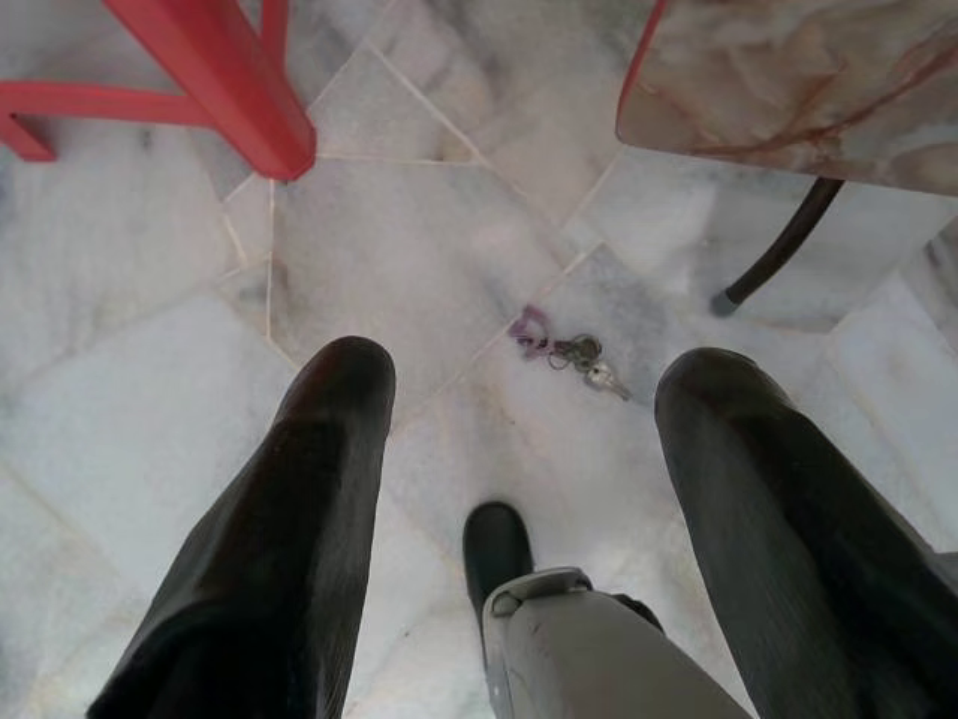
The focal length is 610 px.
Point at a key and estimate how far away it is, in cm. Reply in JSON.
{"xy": [600, 378], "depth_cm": 66.9}
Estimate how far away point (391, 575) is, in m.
0.649
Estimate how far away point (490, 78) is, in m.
0.703
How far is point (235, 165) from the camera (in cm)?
69.0
